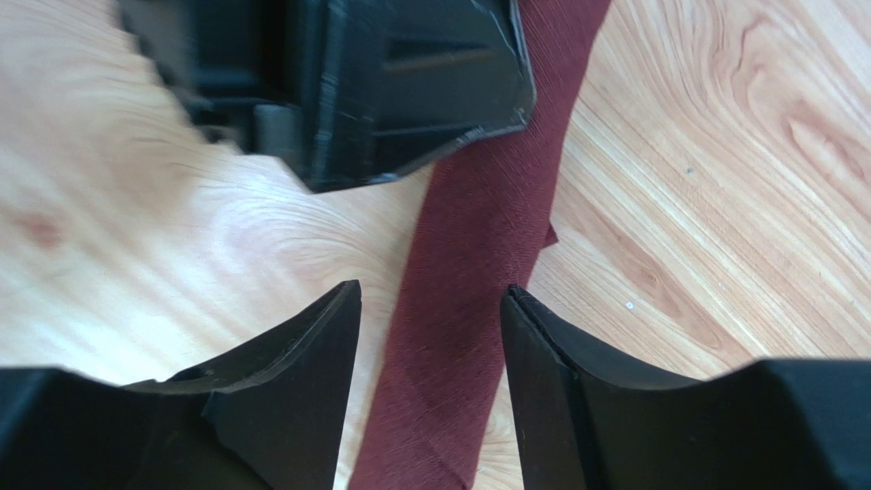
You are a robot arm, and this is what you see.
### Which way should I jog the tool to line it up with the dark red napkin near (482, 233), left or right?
Right.

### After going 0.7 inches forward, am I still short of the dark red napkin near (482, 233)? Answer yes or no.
Yes.

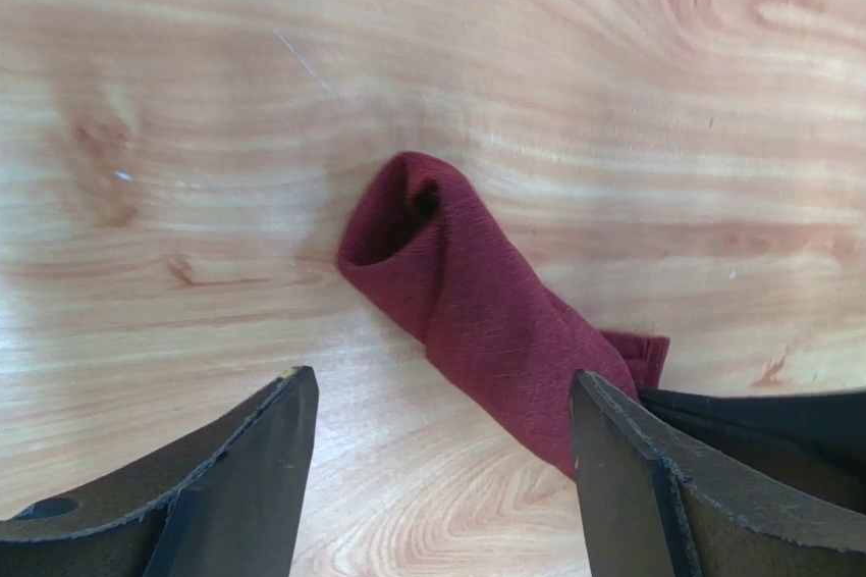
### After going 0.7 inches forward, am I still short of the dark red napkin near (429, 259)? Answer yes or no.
Yes.

